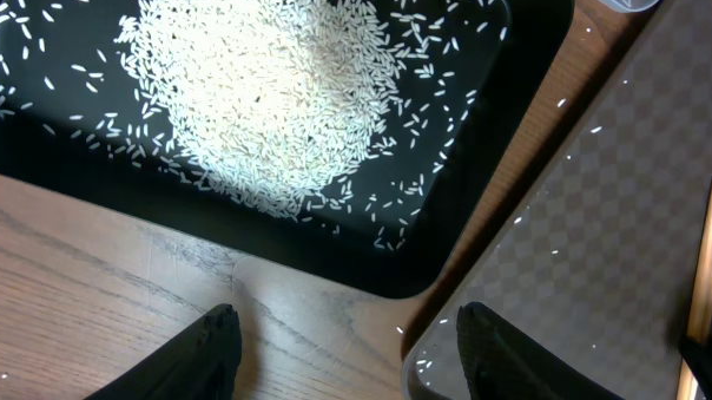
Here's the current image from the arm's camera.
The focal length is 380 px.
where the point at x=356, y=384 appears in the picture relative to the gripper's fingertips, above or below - below
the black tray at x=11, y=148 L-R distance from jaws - 17.7 cm to the left
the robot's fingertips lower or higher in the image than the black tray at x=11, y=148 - lower
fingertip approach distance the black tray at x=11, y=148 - 11.8 cm
